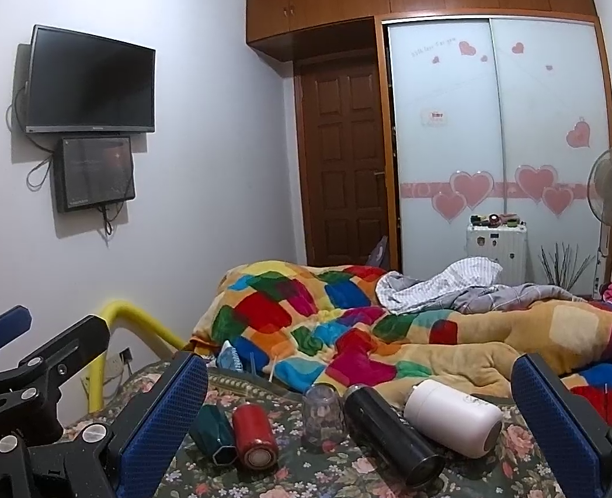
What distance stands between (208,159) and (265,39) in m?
1.09

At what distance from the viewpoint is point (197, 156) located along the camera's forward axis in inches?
80.80

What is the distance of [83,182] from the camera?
4.100 ft

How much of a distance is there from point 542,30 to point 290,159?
232.2cm

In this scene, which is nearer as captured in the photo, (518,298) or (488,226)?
(518,298)

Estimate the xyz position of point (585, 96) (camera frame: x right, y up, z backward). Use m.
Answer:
(1.729, 1.000, -1.631)

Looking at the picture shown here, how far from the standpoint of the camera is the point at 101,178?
1334 mm

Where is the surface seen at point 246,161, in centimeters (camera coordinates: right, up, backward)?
(-44.4, 63.0, -255.9)

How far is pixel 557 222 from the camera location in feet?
6.15

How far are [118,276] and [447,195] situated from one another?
1.94 meters

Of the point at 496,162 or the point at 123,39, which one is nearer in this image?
the point at 123,39

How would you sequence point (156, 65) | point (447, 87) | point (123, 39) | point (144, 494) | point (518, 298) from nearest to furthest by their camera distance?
point (144, 494), point (518, 298), point (123, 39), point (156, 65), point (447, 87)

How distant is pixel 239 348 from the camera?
3.105 feet

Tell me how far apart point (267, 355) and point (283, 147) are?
97.33 inches

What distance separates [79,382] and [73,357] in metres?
1.51

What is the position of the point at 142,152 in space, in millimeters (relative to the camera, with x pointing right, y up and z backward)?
(-830, 476, -1641)

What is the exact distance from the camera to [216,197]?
7.398 ft

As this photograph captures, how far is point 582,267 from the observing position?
177.3 centimetres

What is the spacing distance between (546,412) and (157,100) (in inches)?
79.67

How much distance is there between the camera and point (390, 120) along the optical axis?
7.178 feet

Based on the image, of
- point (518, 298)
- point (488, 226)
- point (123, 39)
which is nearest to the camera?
point (518, 298)

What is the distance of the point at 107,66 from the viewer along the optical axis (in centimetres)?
128.0
